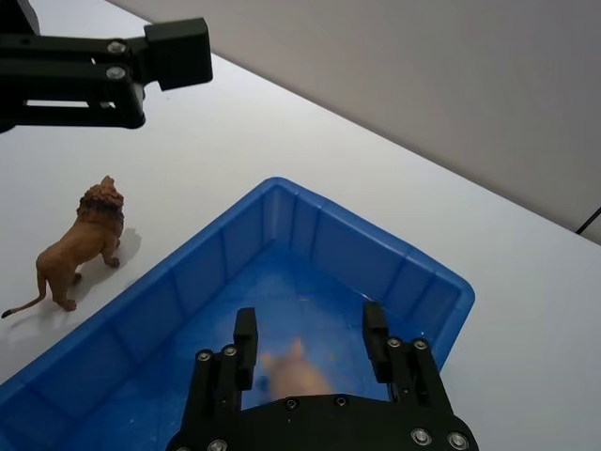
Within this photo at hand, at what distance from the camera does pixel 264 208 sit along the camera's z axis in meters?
0.309

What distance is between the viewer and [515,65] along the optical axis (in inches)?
14.43

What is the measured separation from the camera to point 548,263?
0.375 meters

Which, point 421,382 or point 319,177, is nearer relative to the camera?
point 421,382

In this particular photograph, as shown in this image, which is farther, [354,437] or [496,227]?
[496,227]

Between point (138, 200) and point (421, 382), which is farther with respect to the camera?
point (138, 200)

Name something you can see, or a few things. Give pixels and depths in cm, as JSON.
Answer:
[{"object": "lion doll", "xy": [80, 246], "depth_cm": 28.1}]

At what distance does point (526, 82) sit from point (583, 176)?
116 millimetres

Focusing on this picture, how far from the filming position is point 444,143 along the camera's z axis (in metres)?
0.460

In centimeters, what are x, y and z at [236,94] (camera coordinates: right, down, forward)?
(-8.8, -18.6, 52.2)

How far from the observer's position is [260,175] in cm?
42.1

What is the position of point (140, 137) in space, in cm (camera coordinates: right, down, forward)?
(-19.1, -10.7, 44.5)

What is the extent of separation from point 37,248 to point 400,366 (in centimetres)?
34.1

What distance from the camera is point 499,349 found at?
30.8 centimetres

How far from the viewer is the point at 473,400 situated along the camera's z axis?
0.279 m

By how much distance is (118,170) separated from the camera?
0.406 meters

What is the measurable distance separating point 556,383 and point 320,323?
19.5 cm

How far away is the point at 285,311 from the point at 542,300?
9.59 inches
